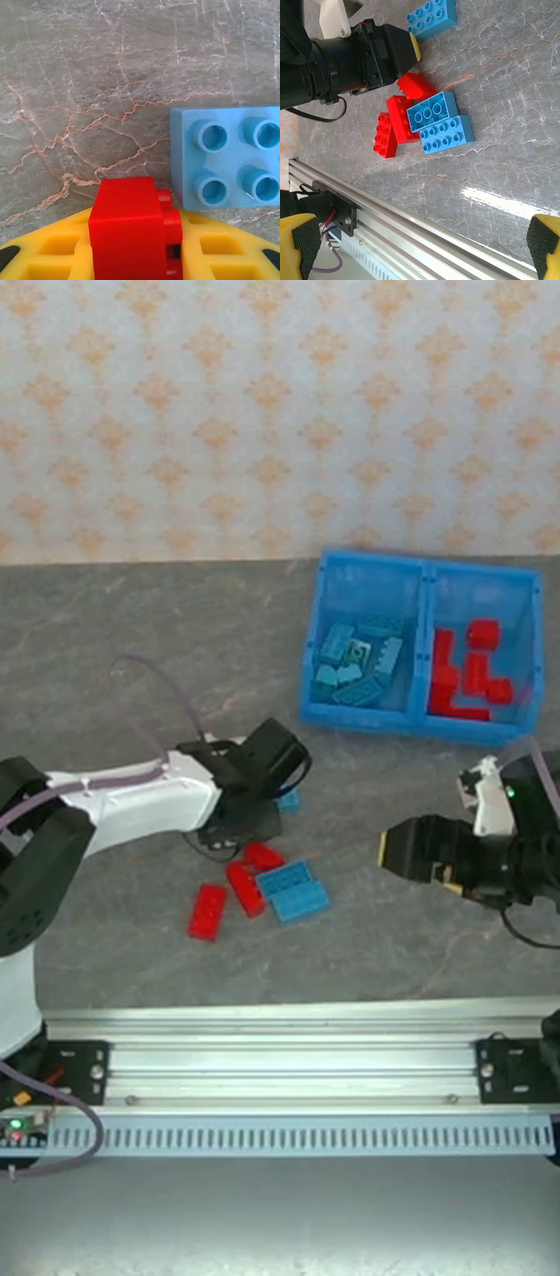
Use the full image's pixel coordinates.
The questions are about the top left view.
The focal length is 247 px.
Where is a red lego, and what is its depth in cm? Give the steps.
Position in the image: (127, 220)
Edge pixels: (89, 229), (182, 228)
Size in pixels = sqrt((182 - 89)^2 + (229 - 228)^2) = 93 px
Actual size: about 2.5 cm
Depth = focal length * actual size / size in pixels = 247 * 2.5 / 93 = 6.6 cm
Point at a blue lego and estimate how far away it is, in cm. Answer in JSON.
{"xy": [256, 158], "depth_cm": 7.5}
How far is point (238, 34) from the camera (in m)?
0.089
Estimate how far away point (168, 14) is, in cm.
8.6
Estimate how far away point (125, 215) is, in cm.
6.6
